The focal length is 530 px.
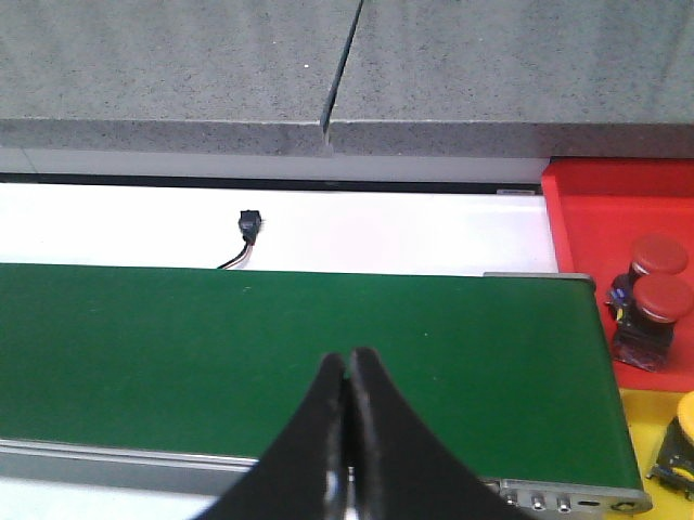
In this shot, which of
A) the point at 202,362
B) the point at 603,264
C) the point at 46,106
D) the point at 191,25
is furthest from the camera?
the point at 191,25

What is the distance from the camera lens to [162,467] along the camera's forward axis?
0.343 m

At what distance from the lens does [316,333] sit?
0.380m

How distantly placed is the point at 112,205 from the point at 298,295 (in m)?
0.319

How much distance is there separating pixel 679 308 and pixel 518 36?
0.370 metres

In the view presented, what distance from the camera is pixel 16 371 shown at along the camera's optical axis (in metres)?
0.382

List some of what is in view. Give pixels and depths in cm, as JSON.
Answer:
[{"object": "red plastic tray", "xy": [607, 199], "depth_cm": 54.1}]

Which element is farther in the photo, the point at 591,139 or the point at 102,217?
the point at 102,217

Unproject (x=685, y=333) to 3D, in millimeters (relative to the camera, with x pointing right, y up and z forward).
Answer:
(274, -69, 431)

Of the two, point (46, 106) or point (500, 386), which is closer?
point (500, 386)

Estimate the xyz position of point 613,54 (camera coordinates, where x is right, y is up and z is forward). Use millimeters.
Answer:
(279, 199, 557)

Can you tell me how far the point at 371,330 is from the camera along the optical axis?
1.238 feet

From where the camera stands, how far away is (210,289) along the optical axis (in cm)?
41.6

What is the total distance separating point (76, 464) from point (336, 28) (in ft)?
1.759

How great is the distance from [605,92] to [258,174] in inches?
14.24

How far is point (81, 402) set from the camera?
35.9 cm

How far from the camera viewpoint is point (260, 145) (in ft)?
1.800

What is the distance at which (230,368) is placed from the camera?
0.367 meters
